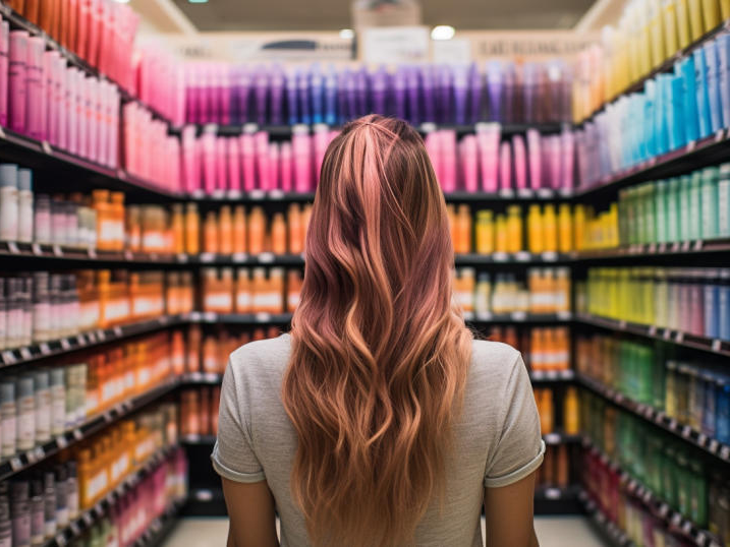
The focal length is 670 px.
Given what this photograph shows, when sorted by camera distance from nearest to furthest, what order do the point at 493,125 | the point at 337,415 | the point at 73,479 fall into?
the point at 337,415, the point at 73,479, the point at 493,125

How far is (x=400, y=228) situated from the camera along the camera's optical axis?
1168 mm

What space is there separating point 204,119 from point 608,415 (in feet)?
11.2

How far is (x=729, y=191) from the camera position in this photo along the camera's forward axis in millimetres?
2667

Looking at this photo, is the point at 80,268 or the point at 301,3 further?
the point at 301,3

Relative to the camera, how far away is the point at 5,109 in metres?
2.46

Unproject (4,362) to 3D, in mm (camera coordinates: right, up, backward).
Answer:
(-1322, -327, -2470)

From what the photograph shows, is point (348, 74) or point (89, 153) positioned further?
point (348, 74)

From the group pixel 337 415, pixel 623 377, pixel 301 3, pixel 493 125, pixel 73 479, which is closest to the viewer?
pixel 337 415

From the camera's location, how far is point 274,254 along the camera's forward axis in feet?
15.4

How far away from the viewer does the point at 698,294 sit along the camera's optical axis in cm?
295

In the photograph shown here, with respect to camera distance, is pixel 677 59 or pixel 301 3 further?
pixel 301 3

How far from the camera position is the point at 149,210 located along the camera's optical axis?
166 inches

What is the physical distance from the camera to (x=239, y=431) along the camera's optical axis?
4.04ft

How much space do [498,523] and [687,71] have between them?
2469 mm

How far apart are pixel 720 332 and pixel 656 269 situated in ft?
2.36

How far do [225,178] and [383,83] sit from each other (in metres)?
1.30

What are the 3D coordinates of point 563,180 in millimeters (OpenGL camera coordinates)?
(1408, 661, -4736)

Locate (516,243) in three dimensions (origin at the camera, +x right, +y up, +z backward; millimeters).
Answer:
(1067, 211, -4697)

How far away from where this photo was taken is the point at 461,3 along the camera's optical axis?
8090 millimetres

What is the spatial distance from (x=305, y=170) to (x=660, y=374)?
2625 mm

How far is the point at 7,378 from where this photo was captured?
2.61 metres

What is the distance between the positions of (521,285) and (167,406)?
2.60 meters
